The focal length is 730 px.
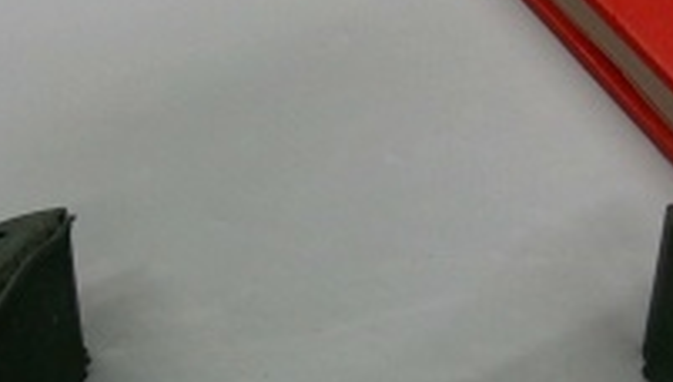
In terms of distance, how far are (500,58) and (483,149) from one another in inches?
0.76

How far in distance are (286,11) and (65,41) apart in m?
0.04

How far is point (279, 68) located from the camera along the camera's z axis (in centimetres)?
12.7

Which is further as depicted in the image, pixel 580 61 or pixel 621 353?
pixel 580 61

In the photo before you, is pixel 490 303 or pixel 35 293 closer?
pixel 35 293

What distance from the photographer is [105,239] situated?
11.0cm

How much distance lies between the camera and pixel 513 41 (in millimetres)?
131

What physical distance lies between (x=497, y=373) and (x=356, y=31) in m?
0.06

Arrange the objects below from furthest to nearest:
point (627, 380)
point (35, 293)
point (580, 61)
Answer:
point (580, 61), point (627, 380), point (35, 293)

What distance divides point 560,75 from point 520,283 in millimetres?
40

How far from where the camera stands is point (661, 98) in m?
0.12

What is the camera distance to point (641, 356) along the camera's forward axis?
4.13 inches

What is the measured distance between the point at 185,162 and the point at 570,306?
63mm

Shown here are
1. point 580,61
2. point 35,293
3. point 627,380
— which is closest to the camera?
point 35,293

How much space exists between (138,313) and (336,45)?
0.06 m

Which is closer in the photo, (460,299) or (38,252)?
(38,252)

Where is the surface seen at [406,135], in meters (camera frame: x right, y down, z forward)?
(0.011, -0.009, 0.121)

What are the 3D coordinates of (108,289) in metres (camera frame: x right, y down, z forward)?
(-0.034, 0.015, 0.106)

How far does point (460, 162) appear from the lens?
0.12 meters

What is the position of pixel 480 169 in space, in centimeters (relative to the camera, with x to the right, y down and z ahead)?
(2.3, -0.4, 11.9)

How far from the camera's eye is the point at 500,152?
0.12 meters

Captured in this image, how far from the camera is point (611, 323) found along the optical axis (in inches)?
4.22

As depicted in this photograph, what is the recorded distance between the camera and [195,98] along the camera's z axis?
0.12m
